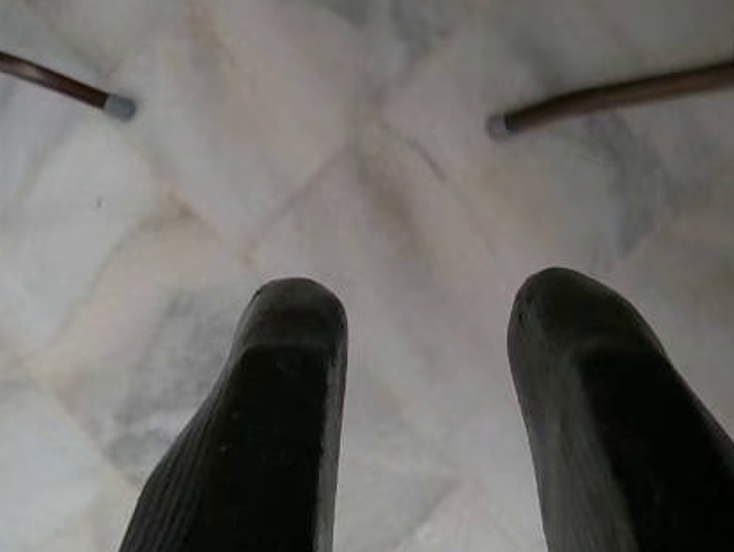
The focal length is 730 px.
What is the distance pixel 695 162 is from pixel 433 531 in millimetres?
418

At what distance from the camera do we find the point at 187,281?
0.761m

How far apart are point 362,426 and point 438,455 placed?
77mm

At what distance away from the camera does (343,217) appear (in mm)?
731

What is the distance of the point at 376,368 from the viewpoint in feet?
2.280

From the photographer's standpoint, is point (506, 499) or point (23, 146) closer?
point (506, 499)

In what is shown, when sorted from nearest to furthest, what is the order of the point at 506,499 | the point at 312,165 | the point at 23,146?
the point at 506,499 → the point at 312,165 → the point at 23,146

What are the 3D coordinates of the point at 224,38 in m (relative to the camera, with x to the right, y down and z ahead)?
(-0.161, -0.268, 0.814)

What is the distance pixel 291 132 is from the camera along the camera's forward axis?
0.766 metres

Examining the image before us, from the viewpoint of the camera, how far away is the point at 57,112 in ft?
2.780

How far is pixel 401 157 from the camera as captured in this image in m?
0.729

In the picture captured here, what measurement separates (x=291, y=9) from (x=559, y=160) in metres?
0.345

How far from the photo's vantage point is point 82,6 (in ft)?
2.839

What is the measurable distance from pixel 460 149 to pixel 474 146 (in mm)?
14

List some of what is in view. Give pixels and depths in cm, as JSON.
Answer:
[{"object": "pale tiled floor", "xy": [339, 164], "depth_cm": 74.4}]

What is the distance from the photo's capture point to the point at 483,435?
0.661 metres

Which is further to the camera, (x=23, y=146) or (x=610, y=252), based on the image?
(x=23, y=146)

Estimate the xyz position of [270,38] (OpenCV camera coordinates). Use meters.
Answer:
(-0.107, -0.263, 0.800)
